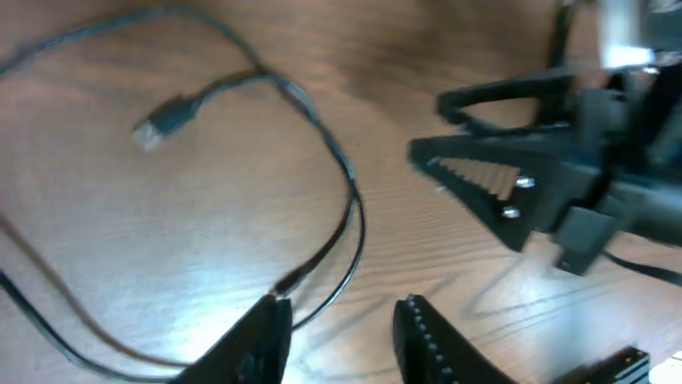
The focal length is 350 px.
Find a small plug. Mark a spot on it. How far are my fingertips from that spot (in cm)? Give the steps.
Where the fingertips would meet: pixel (340, 315), depth ≈ 9.5 cm
Small plug: pixel (176, 112), depth ≈ 23.4 cm
Forward = object depth − fingertip depth = 23.4 − 9.5 = 13.9 cm
Right of the fingertips ≈ -11.3 cm
Down from the fingertips ≈ -8.8 cm
Total distance = √(forward² + right² + down²) = √(13.9² + (-11.3)² + (-8.8)²) = 20.0 cm
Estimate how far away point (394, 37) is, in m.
0.311
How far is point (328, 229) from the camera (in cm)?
29.5
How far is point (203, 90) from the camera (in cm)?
24.3
